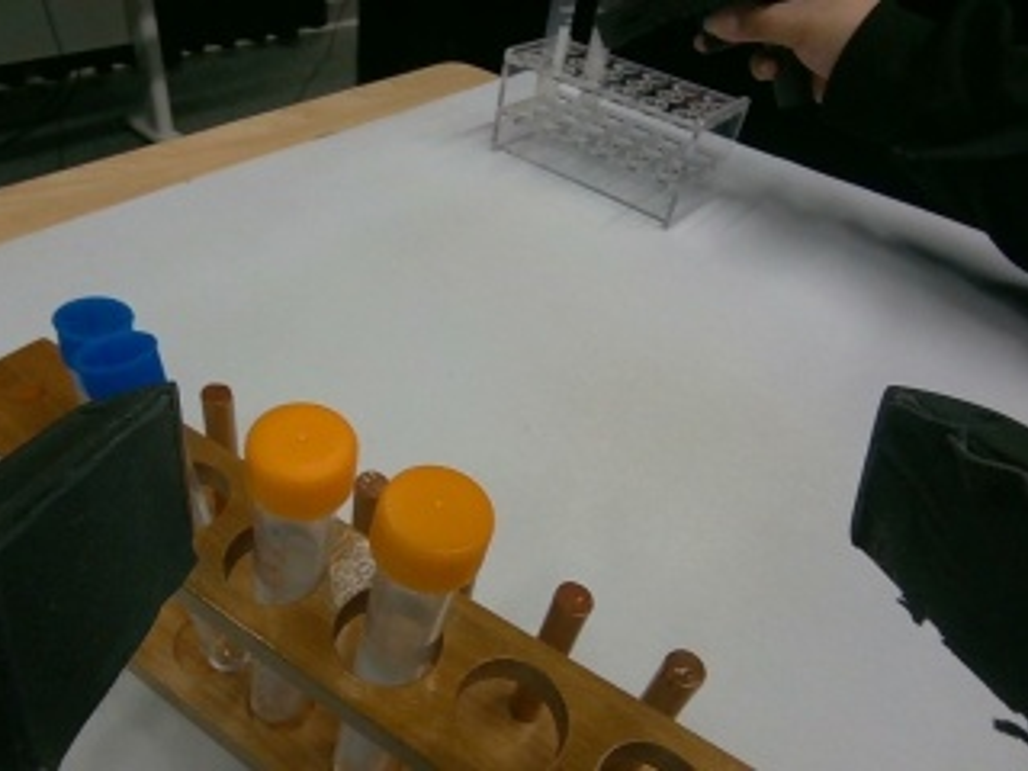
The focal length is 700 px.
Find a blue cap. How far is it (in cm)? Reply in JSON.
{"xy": [117, 364], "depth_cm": 14.9}
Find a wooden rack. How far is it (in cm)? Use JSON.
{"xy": [528, 708], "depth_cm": 15.2}
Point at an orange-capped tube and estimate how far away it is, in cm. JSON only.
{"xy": [435, 509], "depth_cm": 12.2}
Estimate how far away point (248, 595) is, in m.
0.150
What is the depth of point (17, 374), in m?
0.189
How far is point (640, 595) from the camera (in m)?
0.259
